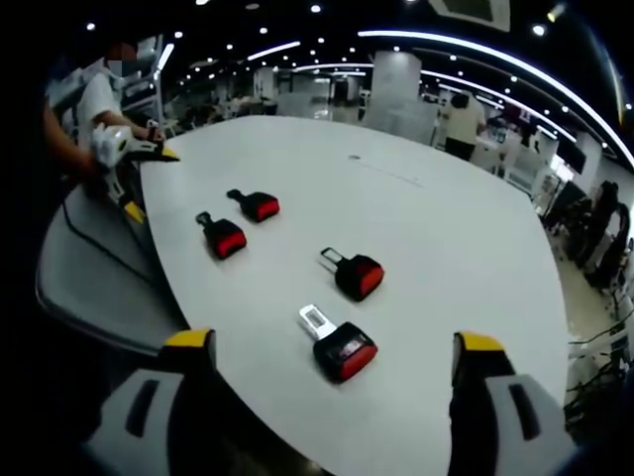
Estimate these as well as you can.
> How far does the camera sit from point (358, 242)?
33.2 centimeters
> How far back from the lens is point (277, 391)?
16.2 centimeters
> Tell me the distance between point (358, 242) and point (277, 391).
24.3 centimeters
